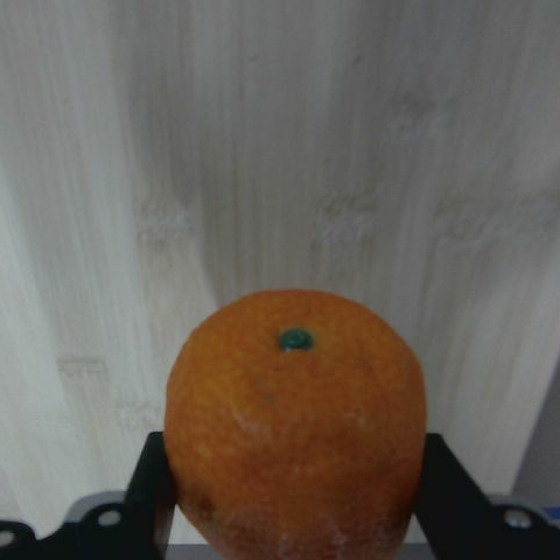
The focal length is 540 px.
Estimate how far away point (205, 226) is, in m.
0.167
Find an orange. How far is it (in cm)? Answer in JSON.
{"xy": [295, 417], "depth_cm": 12.2}
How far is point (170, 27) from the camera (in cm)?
13.6
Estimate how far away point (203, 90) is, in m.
0.144
